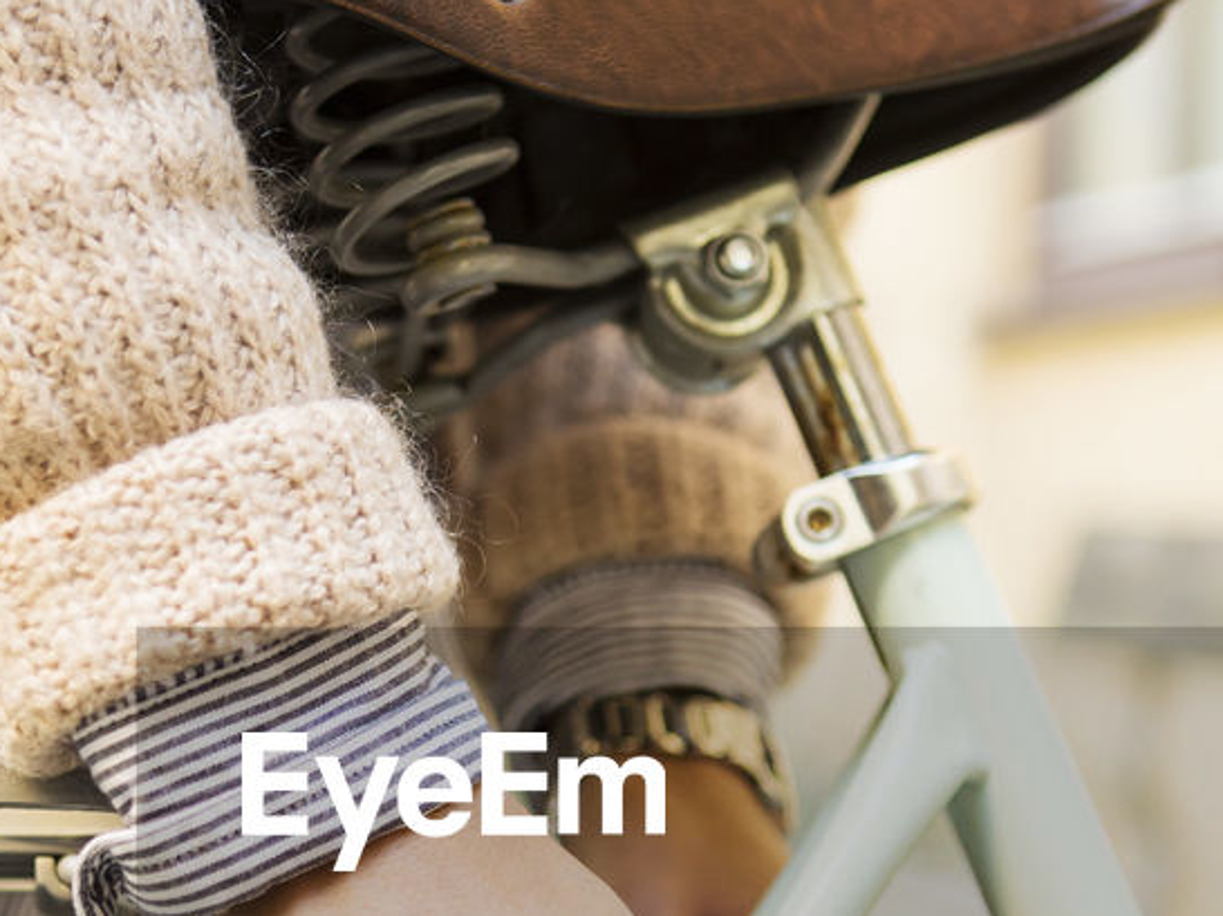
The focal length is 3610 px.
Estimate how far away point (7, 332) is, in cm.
78.1
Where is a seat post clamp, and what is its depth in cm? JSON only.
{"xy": [863, 509], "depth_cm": 91.9}
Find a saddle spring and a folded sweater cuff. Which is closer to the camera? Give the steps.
Saddle spring: pixel (417, 207), depth ≈ 89.0 cm
Folded sweater cuff: pixel (184, 569), depth ≈ 77.5 cm
Compare the depths: 77.5 < 89.0
Answer: folded sweater cuff
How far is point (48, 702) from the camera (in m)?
0.78
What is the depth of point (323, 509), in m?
0.79
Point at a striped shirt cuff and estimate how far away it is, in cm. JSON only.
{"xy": [287, 776], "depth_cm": 78.1}
